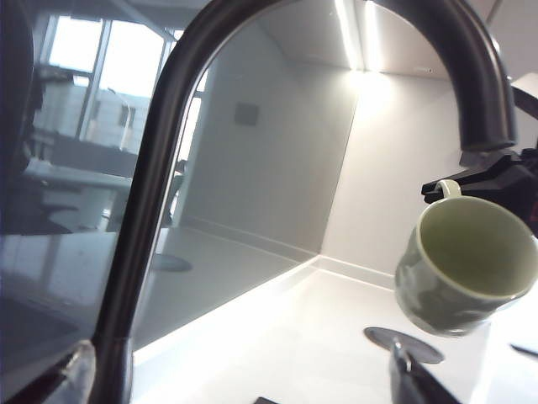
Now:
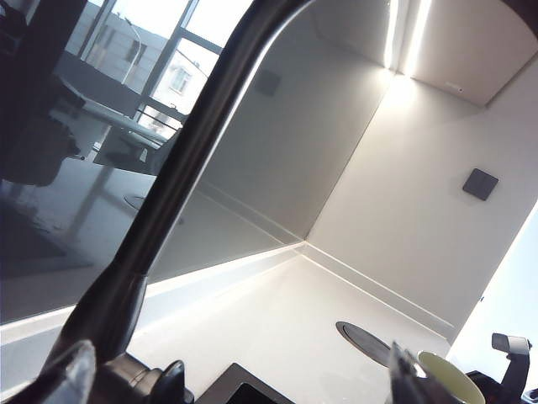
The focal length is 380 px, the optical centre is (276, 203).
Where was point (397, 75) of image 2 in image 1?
[366, 73]
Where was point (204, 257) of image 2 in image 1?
[215, 296]
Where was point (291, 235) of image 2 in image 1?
[303, 252]
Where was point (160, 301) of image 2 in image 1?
[176, 352]
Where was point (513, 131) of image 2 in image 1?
hidden
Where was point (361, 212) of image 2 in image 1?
[367, 212]
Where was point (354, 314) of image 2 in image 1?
[381, 316]
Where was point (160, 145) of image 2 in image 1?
hidden
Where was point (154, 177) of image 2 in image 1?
hidden
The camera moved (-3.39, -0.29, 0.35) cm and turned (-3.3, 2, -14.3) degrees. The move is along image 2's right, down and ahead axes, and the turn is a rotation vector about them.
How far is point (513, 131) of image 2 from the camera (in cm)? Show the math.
Same point in image 1: hidden, so can't triangulate
Depth by eye ≈ 113.8 cm
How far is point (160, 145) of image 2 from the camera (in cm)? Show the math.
Same point in image 1: hidden, so can't triangulate
Depth by eye ≈ 36.8 cm
